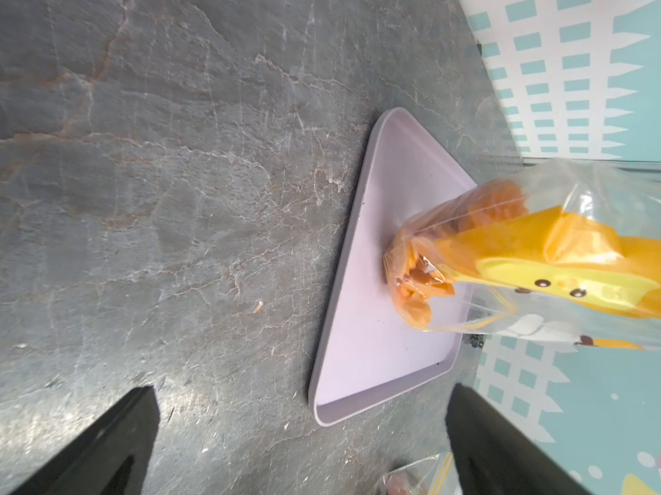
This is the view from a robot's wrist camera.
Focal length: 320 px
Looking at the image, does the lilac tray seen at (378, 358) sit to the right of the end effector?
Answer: yes
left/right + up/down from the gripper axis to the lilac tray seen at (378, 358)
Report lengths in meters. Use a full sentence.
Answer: The gripper should go 0.088 metres to the right and 0.190 metres down.
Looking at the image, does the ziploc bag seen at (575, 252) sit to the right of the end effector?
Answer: yes
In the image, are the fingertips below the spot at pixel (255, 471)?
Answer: No.
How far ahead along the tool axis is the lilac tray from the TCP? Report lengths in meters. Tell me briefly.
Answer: 0.187 metres in the pointing direction.
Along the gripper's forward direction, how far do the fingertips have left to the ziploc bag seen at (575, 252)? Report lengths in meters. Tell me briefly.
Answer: About 0.081 metres, forward only.
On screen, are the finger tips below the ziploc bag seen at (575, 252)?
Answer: Yes.
